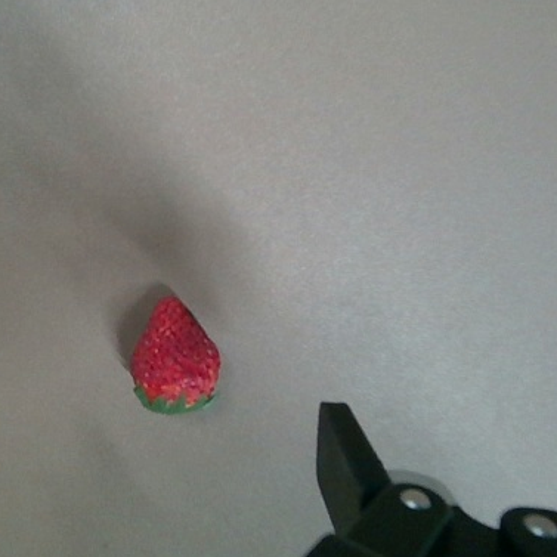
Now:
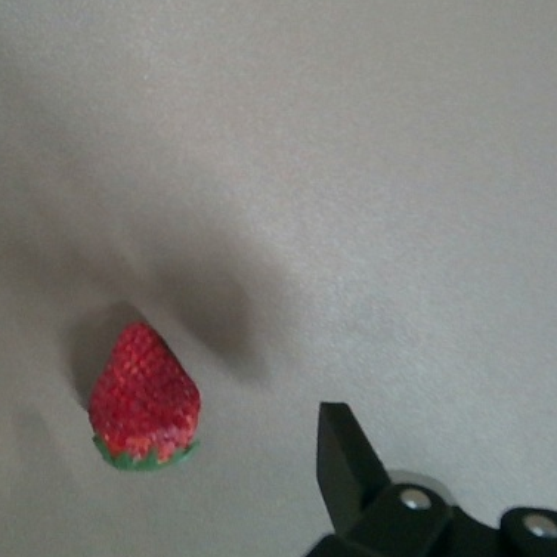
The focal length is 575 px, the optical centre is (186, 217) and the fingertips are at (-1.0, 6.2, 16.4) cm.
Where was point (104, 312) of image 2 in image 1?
[141, 288]
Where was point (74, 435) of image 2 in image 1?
[117, 388]
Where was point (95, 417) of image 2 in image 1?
[136, 370]
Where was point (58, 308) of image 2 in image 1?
[102, 285]
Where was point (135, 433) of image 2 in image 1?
[168, 382]
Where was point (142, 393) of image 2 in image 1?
[173, 351]
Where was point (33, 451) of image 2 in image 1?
[84, 402]
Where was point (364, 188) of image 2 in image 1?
[354, 187]
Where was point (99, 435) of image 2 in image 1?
[139, 384]
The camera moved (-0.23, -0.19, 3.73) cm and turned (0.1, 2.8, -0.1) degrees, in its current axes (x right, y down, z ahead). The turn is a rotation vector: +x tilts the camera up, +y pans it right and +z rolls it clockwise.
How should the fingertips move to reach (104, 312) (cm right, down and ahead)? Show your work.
Match in image 1: (141, 288)
Lens distortion: small
Without the rotation = (141, 288) rotated by (-0.1, -2.8, 0.1) degrees = (112, 289)
Shift in y = 289 - 312 = -23 px
Pixels from centre = 289 - 217 = 72 px
Depth = (focal length * move down - pixels from centre * move ahead) / shift = (575 * (-0.19) - 72 * 3.73) / (-23) = (-109.25 - 268.56) / (-23) = -377.81 / (-23) = 16.4 cm
Right of the camera = (x - centre x) * depth / focal length = (104 - 186) * 16.4 / 575 = -2.3 cm
Down from the camera = (y - centre y) * depth / focal length = (312 - 217) * 16.4 / 575 = 2.7 cm
Offset = (right, down, depth) - fingertips = (-2.3, 2.7, 16.4) - (-1.0, 6.2, 16.4) = (-1.3, -3.5, 0.0) cm
Would the fingertips close on that exact spot? no
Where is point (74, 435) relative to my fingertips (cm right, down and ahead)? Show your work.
Match in image 1: (117, 388)
Lens distortion: small
Without the rotation = (117, 388) rotated by (-0.1, -2.8, 0.1) degrees = (88, 390)
Shift in y = 390 - 435 = -45 px
Pixels from centre = 390 - 217 = 173 px
Depth = (focal length * move down - pixels from centre * move ahead) / shift = (575 * (-0.19) - 173 * 3.73) / (-45) = (-109.25 - 645.29) / (-45) = -754.54 / (-45) = 16.8 cm
Right of the camera = (x - centre x) * depth / focal length = (74 - 186) * 16.8 / 575 = -3.3 cm
Down from the camera = (y - centre y) * depth / focal length = (435 - 217) * 16.8 / 575 = 6.4 cm
Offset = (right, down, depth) - fingertips = (-3.3, 6.4, 16.8) - (-1.0, 6.2, 16.4) = (-2.3, 0.2, 0.4) cm
Would the fingertips close on that exact spot? maybe
